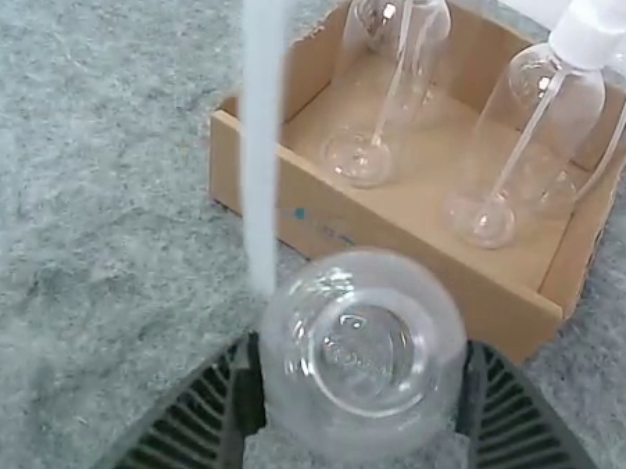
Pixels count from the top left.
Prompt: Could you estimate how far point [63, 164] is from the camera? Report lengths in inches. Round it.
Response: I'd say 11in.

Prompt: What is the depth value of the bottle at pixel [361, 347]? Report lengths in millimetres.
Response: Somewhere near 125mm.

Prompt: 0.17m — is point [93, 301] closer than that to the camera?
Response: No

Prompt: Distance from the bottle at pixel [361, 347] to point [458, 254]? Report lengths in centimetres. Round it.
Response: About 11cm apart.

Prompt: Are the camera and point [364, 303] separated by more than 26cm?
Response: No

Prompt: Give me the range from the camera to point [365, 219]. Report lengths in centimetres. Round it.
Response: Looks like 24cm.

